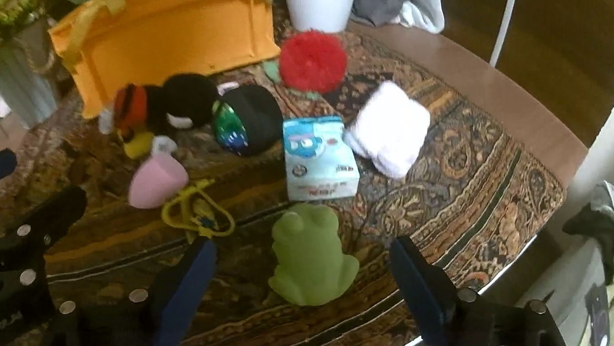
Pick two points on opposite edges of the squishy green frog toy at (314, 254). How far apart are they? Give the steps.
Real size ≈ 4.9 cm
Edge pixels: (275, 252), (356, 258)
Size in pixels = √((356 - 275)² + (258 - 252)²) = 81 px
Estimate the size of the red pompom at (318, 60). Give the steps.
Real size ≈ 7.3 cm
Edge pixels: (279, 58), (346, 63)
Size in pixels = √((346 - 279)² + (63 - 58)²) = 67 px
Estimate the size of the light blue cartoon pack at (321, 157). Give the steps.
Real size ≈ 5.1 cm
Edge pixels: (285, 161), (353, 155)
Size in pixels = √((353 - 285)² + (161 - 155)²) = 68 px
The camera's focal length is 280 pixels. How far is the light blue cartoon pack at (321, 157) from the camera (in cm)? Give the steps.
Depth = focal length × real size / size in pixels = 280 × 5.1 / 68 = 21.0 cm
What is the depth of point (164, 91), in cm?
23.1
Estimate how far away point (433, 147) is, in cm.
25.2
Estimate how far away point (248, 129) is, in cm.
20.7
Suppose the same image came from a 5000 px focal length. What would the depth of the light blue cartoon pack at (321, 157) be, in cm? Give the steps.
Depth = focal length × real size / size in pixels = 5000 × 5.1 / 68 = 375.0 cm
